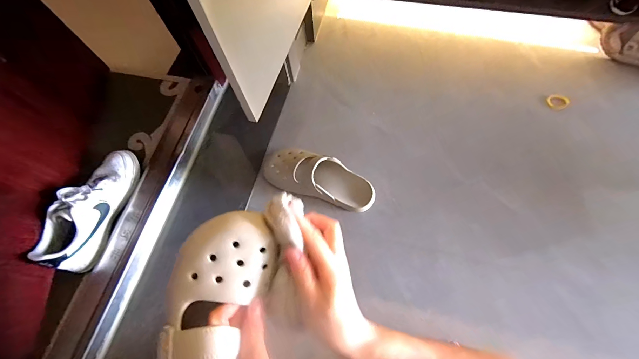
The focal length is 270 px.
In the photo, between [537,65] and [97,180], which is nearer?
[97,180]

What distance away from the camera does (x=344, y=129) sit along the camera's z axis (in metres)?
0.707

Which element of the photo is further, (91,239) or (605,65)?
(605,65)

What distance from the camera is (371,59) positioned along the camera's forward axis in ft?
2.691

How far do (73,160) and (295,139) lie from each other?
50.9cm

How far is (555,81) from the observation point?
0.734 m

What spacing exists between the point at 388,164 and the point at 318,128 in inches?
7.91

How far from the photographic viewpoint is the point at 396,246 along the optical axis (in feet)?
1.904

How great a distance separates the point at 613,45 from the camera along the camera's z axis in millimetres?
723

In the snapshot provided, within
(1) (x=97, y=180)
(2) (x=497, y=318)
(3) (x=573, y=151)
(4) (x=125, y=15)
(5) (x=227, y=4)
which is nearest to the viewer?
(5) (x=227, y=4)

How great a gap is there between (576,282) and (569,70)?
1.821ft

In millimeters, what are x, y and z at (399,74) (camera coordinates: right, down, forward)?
(227, -297, 780)

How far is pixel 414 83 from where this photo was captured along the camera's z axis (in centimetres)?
76.7

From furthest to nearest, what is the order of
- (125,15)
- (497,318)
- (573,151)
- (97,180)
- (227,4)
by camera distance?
1. (125,15)
2. (573,151)
3. (97,180)
4. (497,318)
5. (227,4)

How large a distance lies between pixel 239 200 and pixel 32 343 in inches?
18.68

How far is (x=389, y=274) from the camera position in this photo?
0.567 metres

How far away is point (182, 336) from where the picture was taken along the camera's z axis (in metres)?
0.260

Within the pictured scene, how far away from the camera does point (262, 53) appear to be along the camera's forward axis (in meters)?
0.526

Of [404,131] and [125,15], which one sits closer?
[404,131]

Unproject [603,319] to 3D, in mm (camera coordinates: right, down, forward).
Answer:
(547, 270, 529)

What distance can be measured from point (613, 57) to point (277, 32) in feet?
2.958

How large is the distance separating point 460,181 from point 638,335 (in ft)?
1.366

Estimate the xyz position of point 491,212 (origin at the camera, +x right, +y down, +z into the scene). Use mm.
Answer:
(372, 71, 596)
